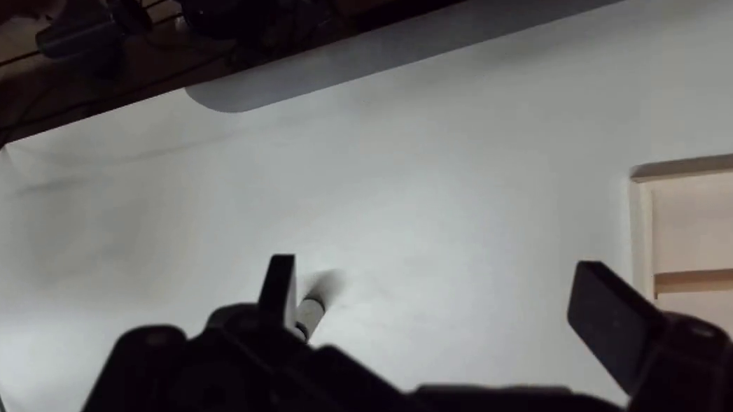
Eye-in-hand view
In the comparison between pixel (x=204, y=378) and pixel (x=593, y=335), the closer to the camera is pixel (x=204, y=378).
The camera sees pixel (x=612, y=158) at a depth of 15.9 in.
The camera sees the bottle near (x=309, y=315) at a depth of 16.7 in.
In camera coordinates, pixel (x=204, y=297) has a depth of 18.8 in.
